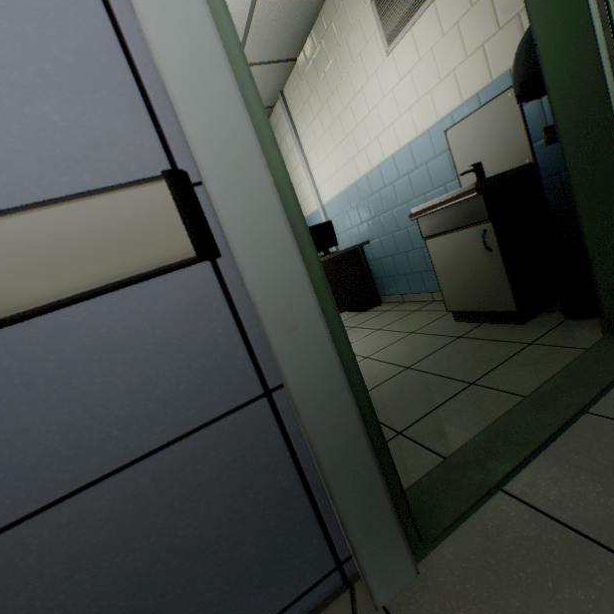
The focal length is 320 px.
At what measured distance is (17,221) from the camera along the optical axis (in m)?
0.53

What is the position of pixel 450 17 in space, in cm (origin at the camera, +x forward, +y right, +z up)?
(229, 103, 209)

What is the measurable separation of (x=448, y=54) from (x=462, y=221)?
4.44 feet

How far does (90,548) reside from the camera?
2.01ft

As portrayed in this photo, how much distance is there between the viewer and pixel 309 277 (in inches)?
30.6

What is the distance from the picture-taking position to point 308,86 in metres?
4.02

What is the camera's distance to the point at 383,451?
2.80 feet

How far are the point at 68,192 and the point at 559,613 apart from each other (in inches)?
52.2

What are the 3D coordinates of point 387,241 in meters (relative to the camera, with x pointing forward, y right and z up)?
(3.83, 0.97, 0.79)

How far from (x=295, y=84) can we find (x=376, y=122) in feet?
5.52

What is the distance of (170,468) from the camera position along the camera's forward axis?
67 cm

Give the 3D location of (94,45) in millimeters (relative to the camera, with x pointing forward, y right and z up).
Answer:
(622, -414, 510)

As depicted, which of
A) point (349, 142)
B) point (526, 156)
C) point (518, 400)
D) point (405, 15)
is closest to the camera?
point (518, 400)

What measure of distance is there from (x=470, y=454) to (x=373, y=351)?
1.52m

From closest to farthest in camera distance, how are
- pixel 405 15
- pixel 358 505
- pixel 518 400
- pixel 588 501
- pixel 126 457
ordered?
pixel 126 457 → pixel 358 505 → pixel 588 501 → pixel 518 400 → pixel 405 15

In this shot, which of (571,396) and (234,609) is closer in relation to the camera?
(234,609)

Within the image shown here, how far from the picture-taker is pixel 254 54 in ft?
11.9

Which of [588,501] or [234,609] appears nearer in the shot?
[234,609]

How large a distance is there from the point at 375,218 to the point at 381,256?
1.58 feet

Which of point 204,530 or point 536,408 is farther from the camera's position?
point 536,408

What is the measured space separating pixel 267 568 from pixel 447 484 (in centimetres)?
65

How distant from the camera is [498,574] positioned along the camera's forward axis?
794 millimetres

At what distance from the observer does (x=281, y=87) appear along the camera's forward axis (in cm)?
447
